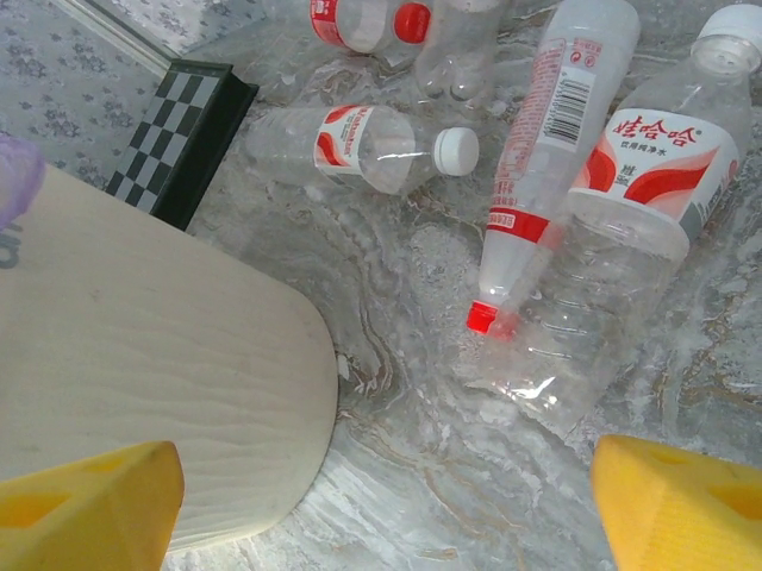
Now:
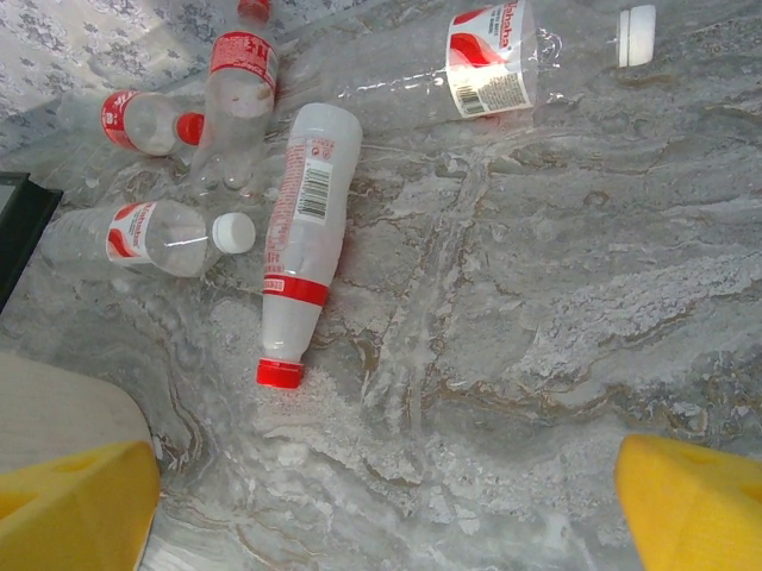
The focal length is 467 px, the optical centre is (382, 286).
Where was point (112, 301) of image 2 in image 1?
[304, 208]
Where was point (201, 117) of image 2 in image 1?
[424, 9]
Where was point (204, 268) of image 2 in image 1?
[408, 186]
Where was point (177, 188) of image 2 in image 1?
[381, 92]
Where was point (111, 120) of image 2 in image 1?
[321, 9]
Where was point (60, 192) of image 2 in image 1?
[256, 87]
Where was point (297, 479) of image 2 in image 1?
[500, 441]
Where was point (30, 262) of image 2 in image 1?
[226, 157]
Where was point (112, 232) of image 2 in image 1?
[322, 136]
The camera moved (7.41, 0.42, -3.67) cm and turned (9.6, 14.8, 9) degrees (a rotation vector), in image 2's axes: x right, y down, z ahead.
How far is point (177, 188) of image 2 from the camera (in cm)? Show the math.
Match in image 1: (381, 92)
Lens distortion: small
With the camera's turn undone = (381, 92) rotated by (-9.6, -14.8, -9) degrees = (237, 185)
Parallax in x = 237 - 177 = 60 px
Pixels from centre = 237 - 382 = -145 px
Depth = (focal length * move right - pixels from centre * move ahead) / parallax = (467 * 7.41 - (-145) * (-3.67)) / 60 = (3460.47 - 532.15) / 60 = 2928.32 / 60 = 48.8 cm
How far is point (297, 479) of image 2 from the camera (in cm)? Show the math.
Match in image 1: (500, 441)
Lens distortion: small
With the camera's turn undone = (500, 441) rotated by (-9.6, -14.8, -9) degrees = (410, 514)
Parallax in x = 410 - 297 = 113 px
Pixels from centre = 410 - 382 = 28 px
Depth = (focal length * move right - pixels from centre * move ahead) / parallax = (467 * 7.41 - 28 * (-3.67)) / 113 = (3460.47 - (-102.76)) / 113 = 3563.23 / 113 = 31.5 cm
